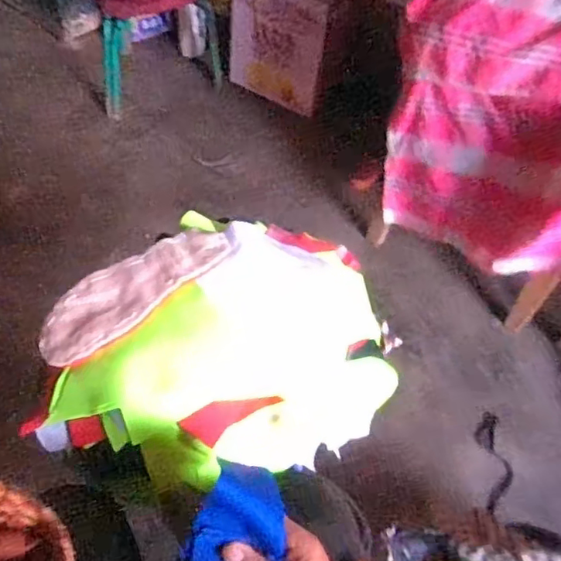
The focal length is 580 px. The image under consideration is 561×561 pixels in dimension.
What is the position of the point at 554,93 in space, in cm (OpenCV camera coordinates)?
(39.1, -26.7, 90.3)

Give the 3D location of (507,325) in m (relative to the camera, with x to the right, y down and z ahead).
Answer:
(0.452, 0.097, 1.215)

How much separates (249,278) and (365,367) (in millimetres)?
155

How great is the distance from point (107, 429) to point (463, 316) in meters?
0.89

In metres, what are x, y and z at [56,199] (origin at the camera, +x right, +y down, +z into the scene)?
(-0.606, -0.213, 1.506)

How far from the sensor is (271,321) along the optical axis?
1.911ft

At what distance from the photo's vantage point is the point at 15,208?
58.53 inches

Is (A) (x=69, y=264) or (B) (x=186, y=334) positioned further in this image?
(A) (x=69, y=264)

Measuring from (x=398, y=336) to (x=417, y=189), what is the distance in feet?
0.95

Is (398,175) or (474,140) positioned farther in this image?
(398,175)

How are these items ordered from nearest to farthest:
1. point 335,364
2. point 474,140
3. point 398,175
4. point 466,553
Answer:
point 335,364
point 466,553
point 474,140
point 398,175

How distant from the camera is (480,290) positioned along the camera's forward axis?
1241mm

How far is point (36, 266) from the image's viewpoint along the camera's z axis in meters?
1.51

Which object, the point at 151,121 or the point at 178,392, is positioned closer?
the point at 178,392

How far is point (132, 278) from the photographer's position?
1.807 feet

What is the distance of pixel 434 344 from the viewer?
46.80 inches

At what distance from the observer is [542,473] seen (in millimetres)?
1059

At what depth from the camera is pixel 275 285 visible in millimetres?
588

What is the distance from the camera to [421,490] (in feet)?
2.86

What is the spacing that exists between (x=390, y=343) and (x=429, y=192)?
0.974 ft

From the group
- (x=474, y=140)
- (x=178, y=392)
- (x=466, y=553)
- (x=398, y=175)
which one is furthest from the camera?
(x=398, y=175)

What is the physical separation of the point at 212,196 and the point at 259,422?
1.10 meters

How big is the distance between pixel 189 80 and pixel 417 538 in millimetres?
1347
